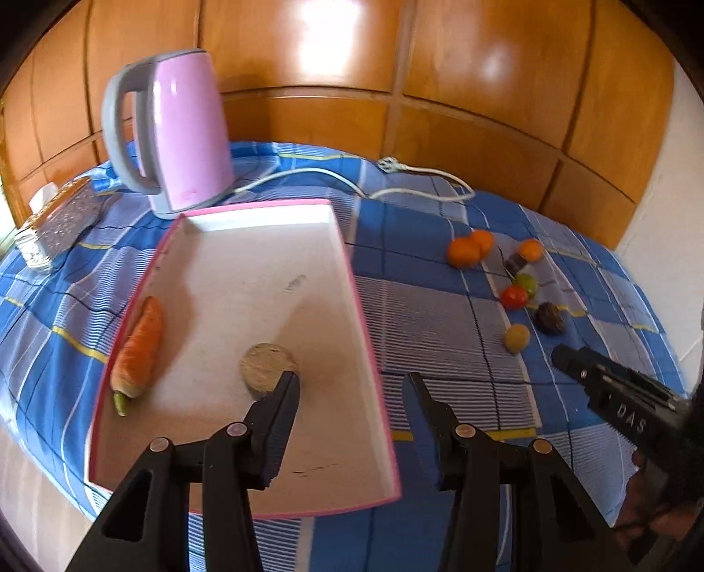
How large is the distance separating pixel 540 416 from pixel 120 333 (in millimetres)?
342

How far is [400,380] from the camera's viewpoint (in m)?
0.189

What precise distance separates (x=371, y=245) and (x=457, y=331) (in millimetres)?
138

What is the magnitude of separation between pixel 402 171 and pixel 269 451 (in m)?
0.508

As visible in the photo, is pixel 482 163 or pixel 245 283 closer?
pixel 245 283

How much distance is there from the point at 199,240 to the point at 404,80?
0.429m

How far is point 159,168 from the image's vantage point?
0.248 metres

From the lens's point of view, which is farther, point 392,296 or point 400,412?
point 392,296

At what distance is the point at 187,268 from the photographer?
0.243 meters

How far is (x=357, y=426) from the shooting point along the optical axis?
158 mm

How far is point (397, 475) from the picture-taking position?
0.374ft

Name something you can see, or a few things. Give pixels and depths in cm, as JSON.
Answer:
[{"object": "pink-rimmed tray", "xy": [349, 283], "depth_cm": 20.9}]

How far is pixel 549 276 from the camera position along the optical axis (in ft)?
1.018

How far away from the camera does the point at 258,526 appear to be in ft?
0.363

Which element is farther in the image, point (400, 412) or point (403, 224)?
point (403, 224)

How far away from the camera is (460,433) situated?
73mm

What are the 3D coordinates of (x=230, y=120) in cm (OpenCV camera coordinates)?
(-23.5, -36.7, 40.3)

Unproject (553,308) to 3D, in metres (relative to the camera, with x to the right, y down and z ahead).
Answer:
(0.228, 0.002, 0.239)
